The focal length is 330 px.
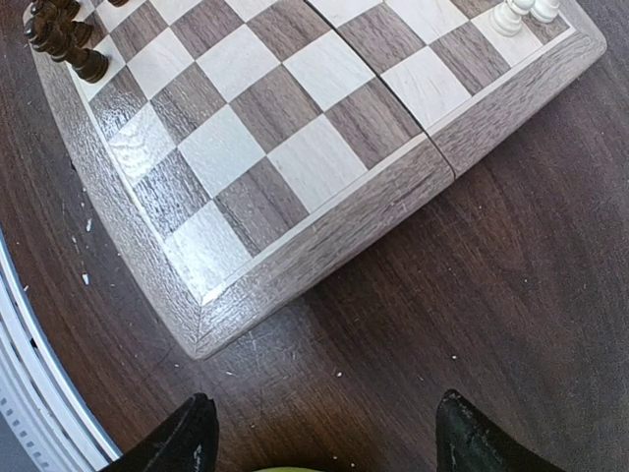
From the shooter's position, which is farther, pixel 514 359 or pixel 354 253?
pixel 514 359

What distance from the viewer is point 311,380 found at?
0.161m

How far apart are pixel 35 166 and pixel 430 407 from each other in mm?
294

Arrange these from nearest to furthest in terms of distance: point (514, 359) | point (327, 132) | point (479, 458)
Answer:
point (479, 458), point (327, 132), point (514, 359)

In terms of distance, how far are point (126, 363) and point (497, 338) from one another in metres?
0.213

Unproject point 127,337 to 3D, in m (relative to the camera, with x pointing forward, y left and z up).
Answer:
(0.168, 0.113, -0.061)

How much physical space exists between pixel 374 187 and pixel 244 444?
0.523 ft

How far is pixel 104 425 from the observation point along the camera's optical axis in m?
0.171

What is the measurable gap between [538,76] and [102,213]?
0.731 feet

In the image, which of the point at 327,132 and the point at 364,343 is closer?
the point at 327,132

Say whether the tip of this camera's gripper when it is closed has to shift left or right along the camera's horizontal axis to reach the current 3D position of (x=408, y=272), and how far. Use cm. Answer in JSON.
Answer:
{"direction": "right", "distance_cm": 4.1}

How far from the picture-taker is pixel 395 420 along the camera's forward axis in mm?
159

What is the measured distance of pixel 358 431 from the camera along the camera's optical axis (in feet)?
0.525

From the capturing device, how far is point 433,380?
0.157m

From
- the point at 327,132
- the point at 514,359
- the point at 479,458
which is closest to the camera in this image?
the point at 479,458

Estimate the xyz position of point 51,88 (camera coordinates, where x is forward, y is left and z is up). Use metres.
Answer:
(0.143, 0.161, 0.088)

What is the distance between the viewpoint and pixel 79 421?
17.2cm

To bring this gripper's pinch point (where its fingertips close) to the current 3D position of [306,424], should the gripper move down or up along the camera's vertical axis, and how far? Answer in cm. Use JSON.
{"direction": "down", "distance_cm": 4.9}

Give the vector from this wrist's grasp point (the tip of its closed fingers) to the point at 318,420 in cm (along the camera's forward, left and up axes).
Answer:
(6.9, 0.2, -4.6)

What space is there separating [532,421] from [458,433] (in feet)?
0.448

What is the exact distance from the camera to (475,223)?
0.154 m

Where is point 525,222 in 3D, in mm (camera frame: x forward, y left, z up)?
(152, -108, 6)

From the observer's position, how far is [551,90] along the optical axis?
124 mm

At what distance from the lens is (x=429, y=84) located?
0.129 metres

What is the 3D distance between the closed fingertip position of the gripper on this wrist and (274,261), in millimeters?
64

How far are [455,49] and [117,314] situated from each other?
0.743ft

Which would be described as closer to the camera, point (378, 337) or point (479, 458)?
point (479, 458)
